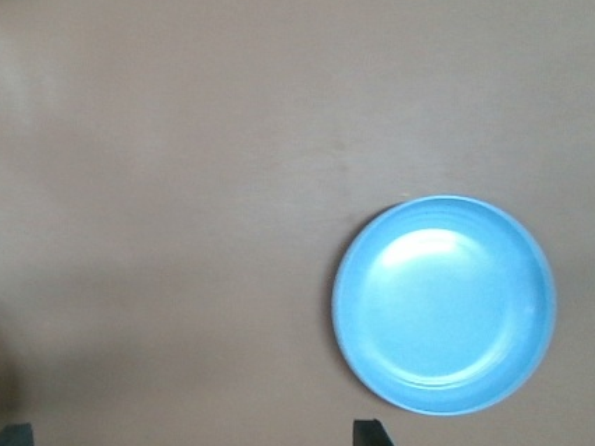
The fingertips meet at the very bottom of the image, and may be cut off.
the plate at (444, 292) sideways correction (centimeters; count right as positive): 21.1
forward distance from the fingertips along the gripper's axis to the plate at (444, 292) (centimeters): 32.7
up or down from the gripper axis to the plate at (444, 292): down
